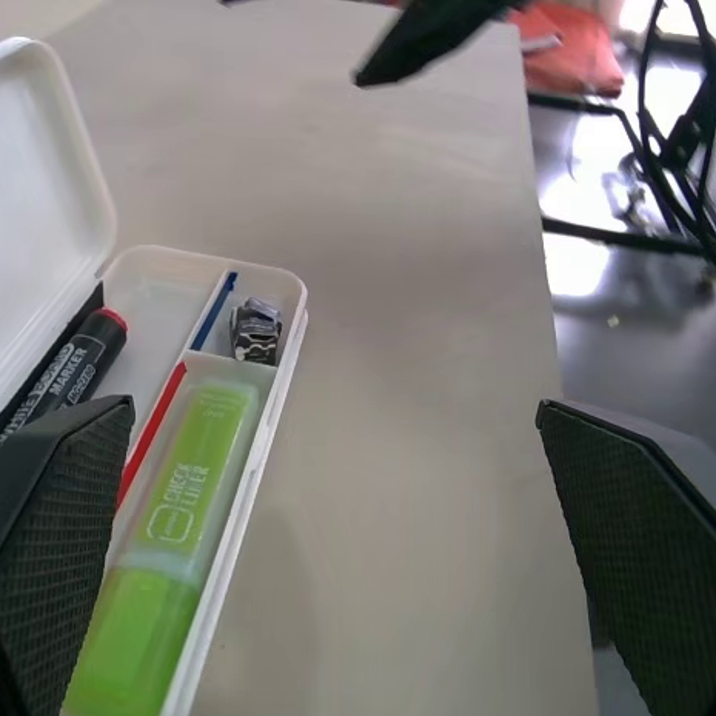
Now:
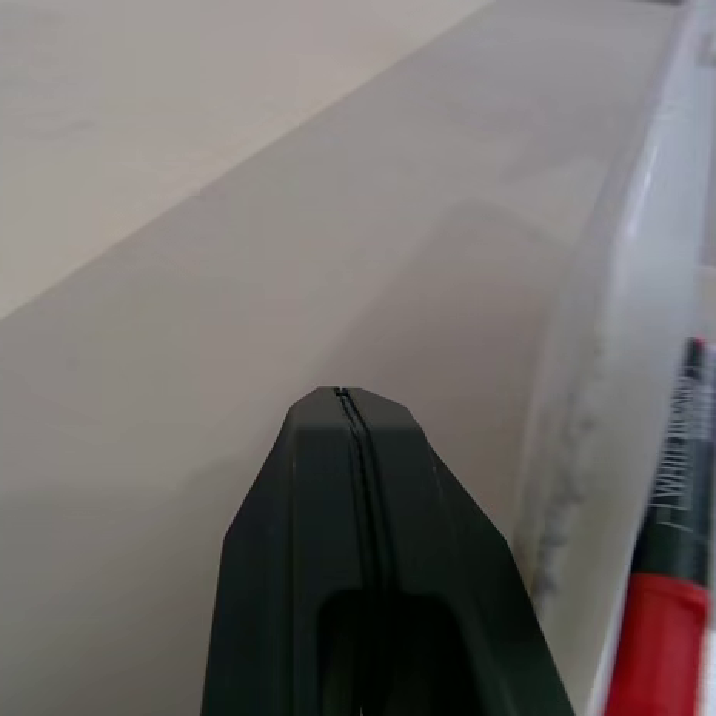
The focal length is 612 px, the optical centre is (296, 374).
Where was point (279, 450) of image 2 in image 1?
on the gripper
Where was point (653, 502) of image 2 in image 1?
[0, 452]
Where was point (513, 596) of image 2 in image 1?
on the gripper
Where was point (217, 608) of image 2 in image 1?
on the gripper
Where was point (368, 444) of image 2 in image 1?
on the gripper
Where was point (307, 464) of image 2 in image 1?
on the gripper
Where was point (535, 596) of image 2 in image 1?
on the gripper
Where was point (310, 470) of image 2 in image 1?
on the gripper
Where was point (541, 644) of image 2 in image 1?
on the gripper
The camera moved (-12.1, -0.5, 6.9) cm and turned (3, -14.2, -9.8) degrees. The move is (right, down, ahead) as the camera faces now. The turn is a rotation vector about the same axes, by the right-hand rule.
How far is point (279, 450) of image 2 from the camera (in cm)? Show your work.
Same point in image 1: it moves with the camera, so can't triangulate
Estimated depth ≈ 7.4 cm
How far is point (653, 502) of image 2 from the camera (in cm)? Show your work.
Same point in image 1: (0, 452)
Lens distortion: small
Without the rotation = (0, 452) rotated by (-3, 14.2, 9.8) degrees = (158, 442)
Shift in x = 158 − 653 = -495 px
Pixels from centre = 158 − 296 = -138 px
Depth = (focal length × move right − pixels from centre × move ahead) ÷ shift = (612 × (-12.1) − (-138) × 6.9) ÷ (-495) = (-7405.2 − (-952.2)) ÷ (-495) = -6453 ÷ (-495) = 13.0 cm
